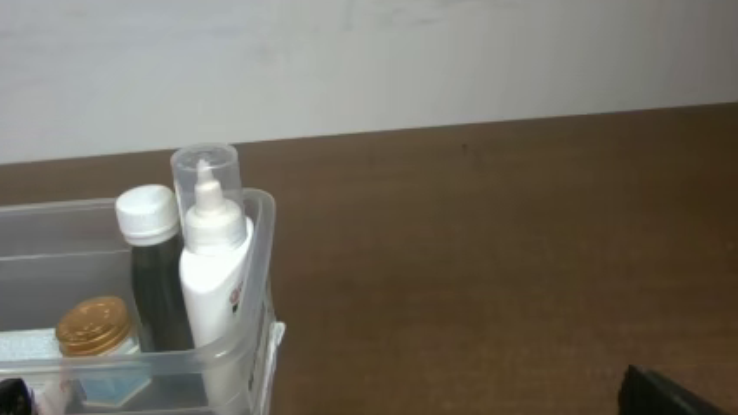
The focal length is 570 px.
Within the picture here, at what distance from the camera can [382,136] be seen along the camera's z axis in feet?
1.993

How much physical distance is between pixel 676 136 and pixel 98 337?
1.761ft

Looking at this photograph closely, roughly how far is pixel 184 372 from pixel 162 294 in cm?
8.6

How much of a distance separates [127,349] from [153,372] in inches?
3.77

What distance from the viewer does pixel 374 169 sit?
21.44 inches

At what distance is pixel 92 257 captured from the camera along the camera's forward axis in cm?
32.4

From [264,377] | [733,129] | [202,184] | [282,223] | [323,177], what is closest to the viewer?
[202,184]

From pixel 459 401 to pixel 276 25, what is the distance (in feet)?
1.353

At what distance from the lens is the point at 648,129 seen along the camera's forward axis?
585 mm

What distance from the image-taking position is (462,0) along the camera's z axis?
1.841 feet

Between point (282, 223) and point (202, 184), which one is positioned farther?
point (282, 223)

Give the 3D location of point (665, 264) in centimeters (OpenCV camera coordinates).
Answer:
(19.7, 3.8, 40.2)

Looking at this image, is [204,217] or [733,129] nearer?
[204,217]

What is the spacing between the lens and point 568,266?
40.4 centimetres

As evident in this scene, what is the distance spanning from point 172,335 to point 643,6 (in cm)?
53.1

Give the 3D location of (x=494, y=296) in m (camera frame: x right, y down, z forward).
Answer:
(0.080, 0.058, 0.379)

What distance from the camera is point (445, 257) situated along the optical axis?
417 millimetres

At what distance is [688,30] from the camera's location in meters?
0.586

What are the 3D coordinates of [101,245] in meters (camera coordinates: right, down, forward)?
(-0.160, 0.023, 0.321)

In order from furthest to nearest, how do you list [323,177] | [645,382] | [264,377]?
[323,177], [264,377], [645,382]

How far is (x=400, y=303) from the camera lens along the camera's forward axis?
377mm

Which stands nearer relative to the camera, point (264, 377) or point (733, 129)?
point (264, 377)

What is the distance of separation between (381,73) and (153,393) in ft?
1.465
